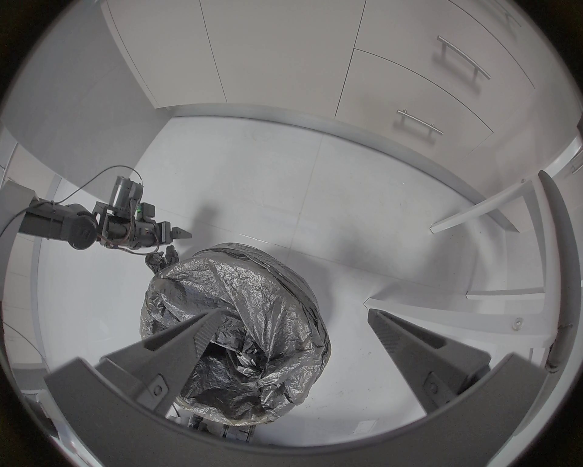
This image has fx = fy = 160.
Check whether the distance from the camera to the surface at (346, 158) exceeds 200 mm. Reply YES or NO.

YES

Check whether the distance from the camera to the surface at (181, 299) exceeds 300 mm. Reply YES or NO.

NO

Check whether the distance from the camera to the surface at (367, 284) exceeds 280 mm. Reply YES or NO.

YES

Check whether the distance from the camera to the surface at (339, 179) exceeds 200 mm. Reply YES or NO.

YES

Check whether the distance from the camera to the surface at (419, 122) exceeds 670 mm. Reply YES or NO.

NO

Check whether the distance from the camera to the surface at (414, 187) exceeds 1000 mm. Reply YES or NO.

NO

